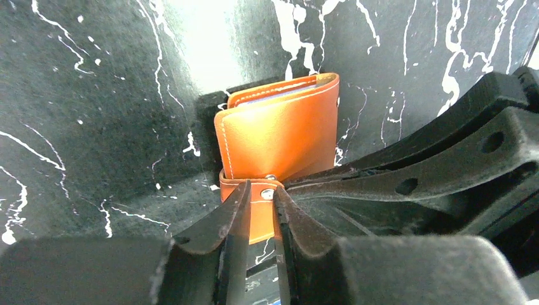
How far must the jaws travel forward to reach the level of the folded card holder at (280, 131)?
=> about 1.0 inches
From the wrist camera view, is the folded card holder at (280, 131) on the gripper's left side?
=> no
